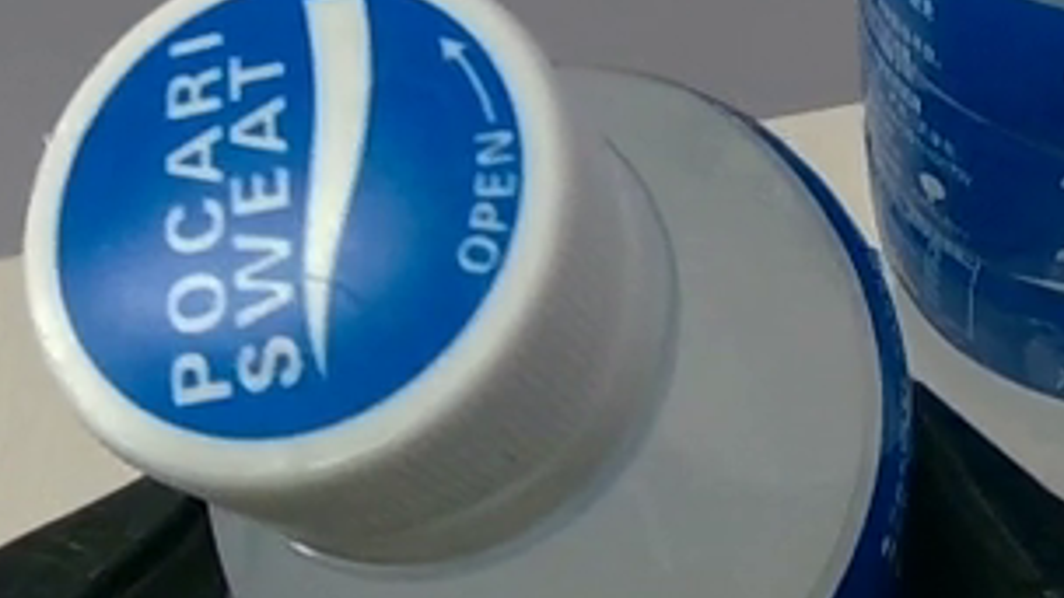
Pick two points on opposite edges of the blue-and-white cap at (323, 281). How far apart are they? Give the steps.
True size ≈ 2.9 cm
Endpoints: (104, 437), (566, 109)
Size in pixels = √((566 − 104)² + (437 − 109)²) = 567 px
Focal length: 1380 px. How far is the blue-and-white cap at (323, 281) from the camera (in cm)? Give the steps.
Depth = focal length × true size ÷ size in pixels = 1380 × 2.9 ÷ 567 = 7.1 cm
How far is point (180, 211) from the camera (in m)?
0.073
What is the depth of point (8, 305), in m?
0.340
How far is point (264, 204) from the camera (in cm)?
7.2
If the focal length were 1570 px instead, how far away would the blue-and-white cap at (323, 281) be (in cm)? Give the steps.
Depth = focal length × true size ÷ size in pixels = 1570 × 2.9 ÷ 567 = 8.0 cm
